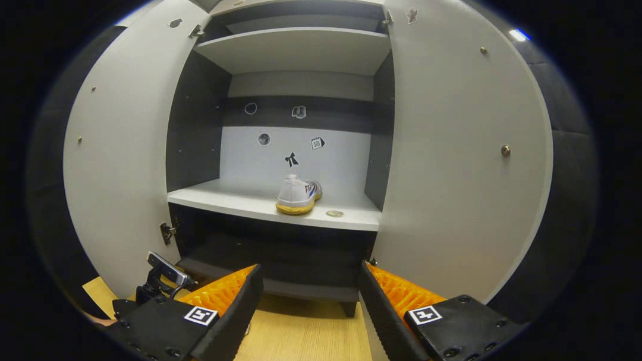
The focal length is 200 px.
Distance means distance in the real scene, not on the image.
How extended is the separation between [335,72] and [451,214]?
573 millimetres

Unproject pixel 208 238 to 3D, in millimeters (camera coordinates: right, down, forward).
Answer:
(-352, 207, 498)

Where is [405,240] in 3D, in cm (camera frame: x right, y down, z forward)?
(10.8, 8.5, 21.3)

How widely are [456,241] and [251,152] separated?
22.49 inches

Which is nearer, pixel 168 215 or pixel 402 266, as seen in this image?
pixel 402 266

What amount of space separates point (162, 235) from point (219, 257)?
0.168 m

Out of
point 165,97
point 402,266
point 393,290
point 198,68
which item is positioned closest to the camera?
point 393,290

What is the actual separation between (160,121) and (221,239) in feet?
1.412

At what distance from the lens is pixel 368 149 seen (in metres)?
0.557

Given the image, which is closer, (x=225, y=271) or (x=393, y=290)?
(x=393, y=290)

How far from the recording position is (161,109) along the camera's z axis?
10.64 inches

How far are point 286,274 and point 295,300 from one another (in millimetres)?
118

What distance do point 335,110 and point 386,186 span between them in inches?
12.40

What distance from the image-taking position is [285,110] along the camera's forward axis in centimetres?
53.7

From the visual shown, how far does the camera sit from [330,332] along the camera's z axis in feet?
1.000

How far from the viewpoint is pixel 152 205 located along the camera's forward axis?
282 millimetres

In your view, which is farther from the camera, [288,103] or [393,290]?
[288,103]

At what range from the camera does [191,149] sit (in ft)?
1.346

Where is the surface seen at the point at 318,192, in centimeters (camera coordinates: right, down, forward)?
(-0.6, 3.1, 42.1)

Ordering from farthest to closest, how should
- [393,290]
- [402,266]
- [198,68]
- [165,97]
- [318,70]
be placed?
[318,70]
[198,68]
[165,97]
[402,266]
[393,290]

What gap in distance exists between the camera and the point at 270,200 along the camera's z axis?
0.398 meters

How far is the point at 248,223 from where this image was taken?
574mm

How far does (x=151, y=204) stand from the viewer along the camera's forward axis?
10.93 inches
